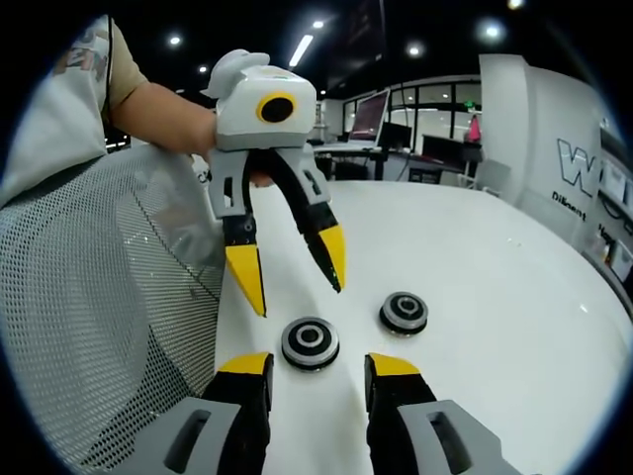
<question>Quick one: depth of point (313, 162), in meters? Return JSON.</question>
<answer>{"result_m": 0.166}</answer>
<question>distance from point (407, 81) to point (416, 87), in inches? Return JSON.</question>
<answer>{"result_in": 8.8}</answer>
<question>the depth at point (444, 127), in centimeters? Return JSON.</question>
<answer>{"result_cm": 251.7}</answer>
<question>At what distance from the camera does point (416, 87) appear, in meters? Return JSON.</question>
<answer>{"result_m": 2.666}</answer>
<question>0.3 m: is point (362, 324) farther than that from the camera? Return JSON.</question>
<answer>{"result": false}</answer>
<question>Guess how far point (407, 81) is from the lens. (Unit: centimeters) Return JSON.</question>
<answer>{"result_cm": 258.7}</answer>
